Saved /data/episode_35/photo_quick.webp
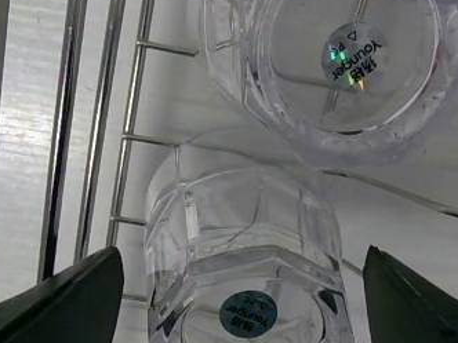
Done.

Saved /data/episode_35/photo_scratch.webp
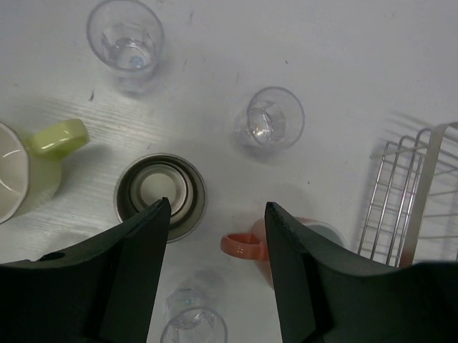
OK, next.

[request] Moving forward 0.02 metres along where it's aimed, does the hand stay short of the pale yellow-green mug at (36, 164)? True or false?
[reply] True
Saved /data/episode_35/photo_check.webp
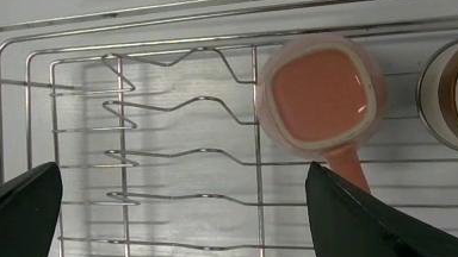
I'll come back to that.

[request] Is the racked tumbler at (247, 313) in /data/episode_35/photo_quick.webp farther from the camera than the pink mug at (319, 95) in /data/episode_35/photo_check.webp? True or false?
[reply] False
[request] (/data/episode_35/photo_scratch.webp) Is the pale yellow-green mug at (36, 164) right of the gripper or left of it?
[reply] Left
